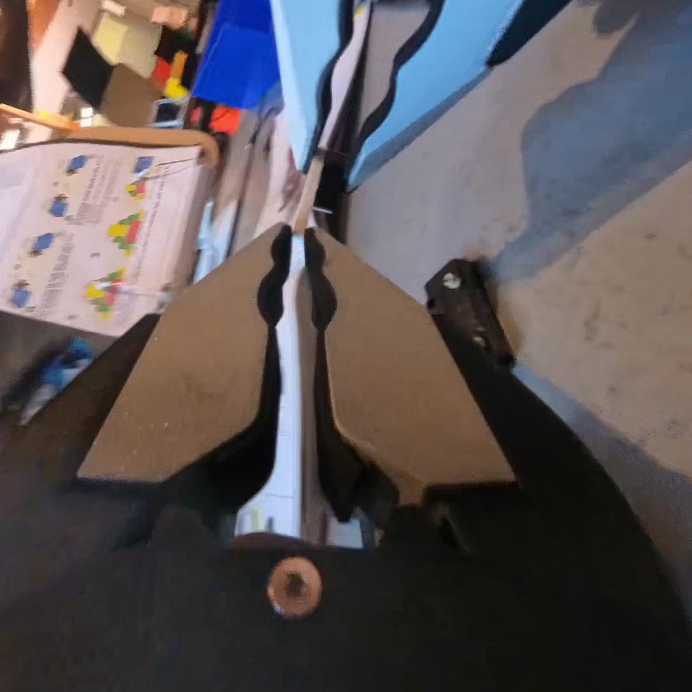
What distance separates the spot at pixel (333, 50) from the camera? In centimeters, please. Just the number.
11.9

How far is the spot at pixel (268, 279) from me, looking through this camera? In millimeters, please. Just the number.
104

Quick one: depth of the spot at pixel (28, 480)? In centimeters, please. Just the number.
6.4

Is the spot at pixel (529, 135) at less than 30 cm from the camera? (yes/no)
Yes.

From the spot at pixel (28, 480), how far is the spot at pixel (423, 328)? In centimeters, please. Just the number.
7.2

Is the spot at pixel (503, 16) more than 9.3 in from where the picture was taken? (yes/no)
No.

